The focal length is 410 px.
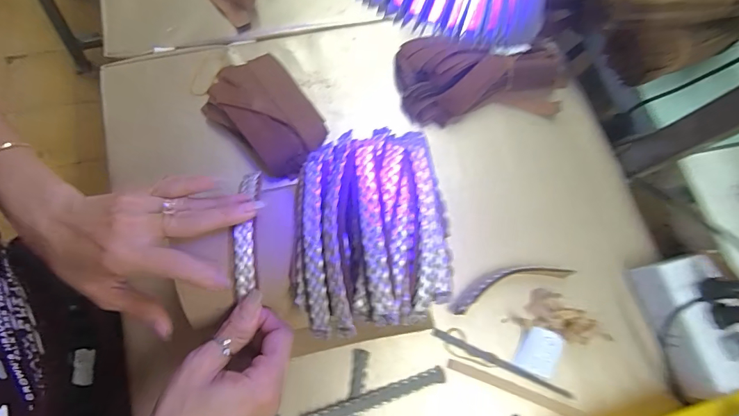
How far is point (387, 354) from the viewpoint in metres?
0.381

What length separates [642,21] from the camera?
17.20 inches

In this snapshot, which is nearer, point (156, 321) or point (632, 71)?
point (156, 321)

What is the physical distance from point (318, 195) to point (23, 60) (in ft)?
4.282

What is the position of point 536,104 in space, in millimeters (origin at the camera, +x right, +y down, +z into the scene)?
(182, -115, 475)

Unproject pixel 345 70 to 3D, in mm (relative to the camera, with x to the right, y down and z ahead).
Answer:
(-28, -157, 463)

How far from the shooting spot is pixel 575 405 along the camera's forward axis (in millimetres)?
396

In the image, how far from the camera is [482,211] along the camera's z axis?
17.65 inches

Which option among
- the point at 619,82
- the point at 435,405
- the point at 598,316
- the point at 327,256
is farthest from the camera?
the point at 619,82

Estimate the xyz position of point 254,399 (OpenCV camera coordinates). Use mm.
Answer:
(-71, 117, 247)

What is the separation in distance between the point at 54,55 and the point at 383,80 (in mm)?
1180

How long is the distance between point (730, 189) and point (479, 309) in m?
0.285

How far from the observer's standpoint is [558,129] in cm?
47.3

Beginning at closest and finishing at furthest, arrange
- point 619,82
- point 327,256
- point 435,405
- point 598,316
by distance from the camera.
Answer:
point 327,256 → point 435,405 → point 598,316 → point 619,82

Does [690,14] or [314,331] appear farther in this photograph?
[690,14]

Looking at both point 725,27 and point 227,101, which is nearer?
point 227,101

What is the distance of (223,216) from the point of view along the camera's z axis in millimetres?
271

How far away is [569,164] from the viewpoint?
1.538ft

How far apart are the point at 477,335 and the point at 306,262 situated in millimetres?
207

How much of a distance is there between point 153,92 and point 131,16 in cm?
11.1

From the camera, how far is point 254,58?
446mm

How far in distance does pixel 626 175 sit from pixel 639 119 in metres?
0.061

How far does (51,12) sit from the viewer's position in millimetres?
958
